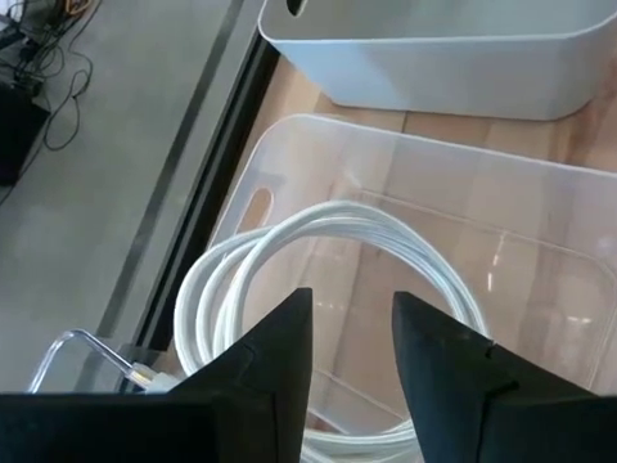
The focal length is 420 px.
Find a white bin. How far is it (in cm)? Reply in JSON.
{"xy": [498, 58], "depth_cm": 19.6}
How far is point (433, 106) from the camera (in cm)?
26.5
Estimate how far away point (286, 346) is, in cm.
7.4
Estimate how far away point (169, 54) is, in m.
1.931
